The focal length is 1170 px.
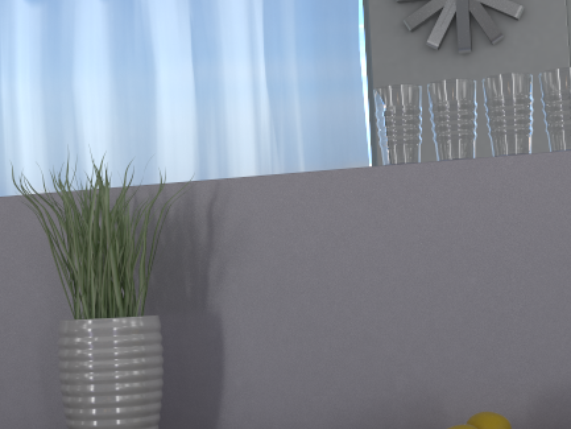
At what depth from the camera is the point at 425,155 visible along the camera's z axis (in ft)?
15.0

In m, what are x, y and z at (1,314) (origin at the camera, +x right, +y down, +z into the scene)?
(-0.45, 0.16, 1.85)

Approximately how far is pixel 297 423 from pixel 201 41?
133 inches

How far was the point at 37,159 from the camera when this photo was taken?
5045 millimetres

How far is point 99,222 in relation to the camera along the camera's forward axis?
181 centimetres

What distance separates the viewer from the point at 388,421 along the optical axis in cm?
169

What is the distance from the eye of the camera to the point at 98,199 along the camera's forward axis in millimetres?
1622

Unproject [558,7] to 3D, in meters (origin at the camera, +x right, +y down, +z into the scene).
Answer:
(1.03, -0.78, 4.49)

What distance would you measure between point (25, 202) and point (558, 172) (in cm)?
82

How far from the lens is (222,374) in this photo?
1752 mm

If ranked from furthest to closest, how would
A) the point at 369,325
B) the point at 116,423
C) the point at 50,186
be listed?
the point at 50,186, the point at 369,325, the point at 116,423

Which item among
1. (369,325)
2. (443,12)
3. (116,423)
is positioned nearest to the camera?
(116,423)

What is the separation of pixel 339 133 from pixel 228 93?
0.52 m

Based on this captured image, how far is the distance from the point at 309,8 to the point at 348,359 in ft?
10.8

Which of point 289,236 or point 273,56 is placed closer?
point 289,236

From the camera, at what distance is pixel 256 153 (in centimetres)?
479

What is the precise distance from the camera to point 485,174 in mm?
1672

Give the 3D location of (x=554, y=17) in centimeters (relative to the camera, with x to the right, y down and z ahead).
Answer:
(102, -75, 449)

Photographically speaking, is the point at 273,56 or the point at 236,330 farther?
the point at 273,56

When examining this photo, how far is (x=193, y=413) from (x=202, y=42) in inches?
130

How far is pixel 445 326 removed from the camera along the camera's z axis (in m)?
1.67

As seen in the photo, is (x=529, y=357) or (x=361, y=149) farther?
(x=361, y=149)

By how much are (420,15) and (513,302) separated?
10.0ft
